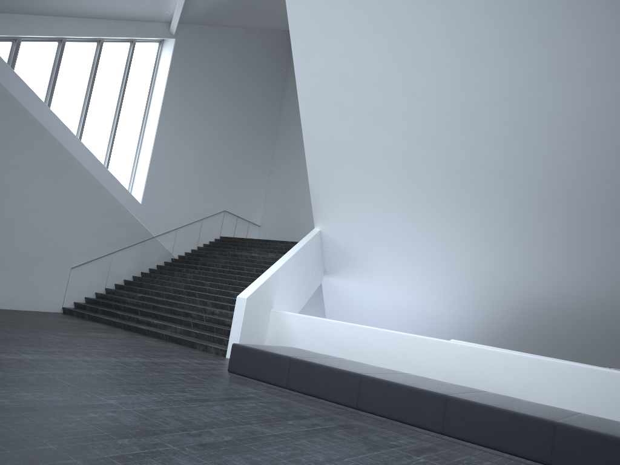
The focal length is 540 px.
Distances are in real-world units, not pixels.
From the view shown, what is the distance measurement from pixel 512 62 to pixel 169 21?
41.8 feet

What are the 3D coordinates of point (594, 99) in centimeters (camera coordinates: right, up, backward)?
(454, 212, -858)

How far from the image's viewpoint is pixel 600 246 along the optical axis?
1024cm

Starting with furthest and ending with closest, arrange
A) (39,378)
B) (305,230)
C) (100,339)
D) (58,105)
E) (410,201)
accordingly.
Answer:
(305,230) → (58,105) → (410,201) → (100,339) → (39,378)

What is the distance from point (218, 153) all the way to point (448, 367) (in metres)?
14.5

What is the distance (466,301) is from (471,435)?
28.3ft

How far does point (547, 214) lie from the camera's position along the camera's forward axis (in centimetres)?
1060

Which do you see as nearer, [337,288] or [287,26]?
[337,288]

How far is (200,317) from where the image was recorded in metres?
13.3

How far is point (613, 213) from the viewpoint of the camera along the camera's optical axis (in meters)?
9.62

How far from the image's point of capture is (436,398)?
6133mm

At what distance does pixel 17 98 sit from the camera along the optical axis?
13168 mm

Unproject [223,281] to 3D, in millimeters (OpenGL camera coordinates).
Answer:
(-2592, -1483, -16132)

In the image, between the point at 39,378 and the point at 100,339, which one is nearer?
the point at 39,378

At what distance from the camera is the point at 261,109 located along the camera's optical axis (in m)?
24.6

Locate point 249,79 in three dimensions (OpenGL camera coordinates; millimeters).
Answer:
(-2625, 6662, -23398)

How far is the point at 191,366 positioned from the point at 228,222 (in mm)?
14352

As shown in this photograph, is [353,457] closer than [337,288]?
Yes

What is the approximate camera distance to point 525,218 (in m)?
11.0

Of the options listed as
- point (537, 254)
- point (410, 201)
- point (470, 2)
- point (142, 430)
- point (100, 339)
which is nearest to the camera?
point (142, 430)

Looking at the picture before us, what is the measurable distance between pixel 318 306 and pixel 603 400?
1490 cm

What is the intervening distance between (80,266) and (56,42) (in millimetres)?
6246

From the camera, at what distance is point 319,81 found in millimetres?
12611
